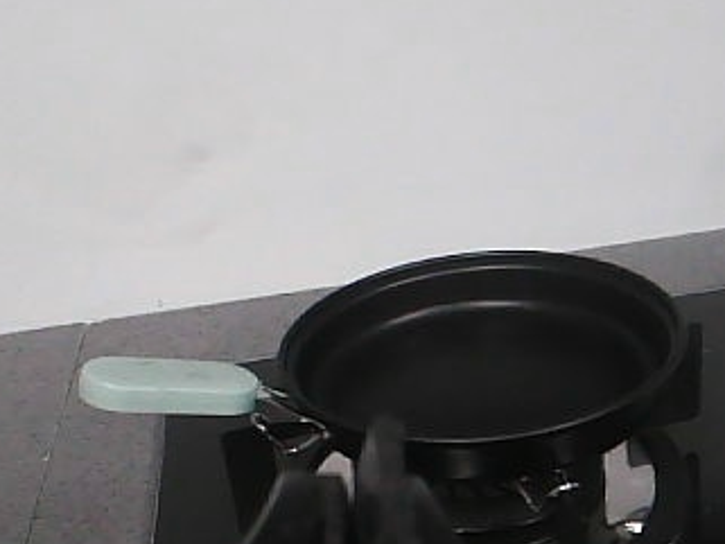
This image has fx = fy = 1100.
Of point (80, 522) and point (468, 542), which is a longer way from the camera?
Point (80, 522).
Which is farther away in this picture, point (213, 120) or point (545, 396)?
Point (213, 120).
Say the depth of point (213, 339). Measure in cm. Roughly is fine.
69 centimetres.
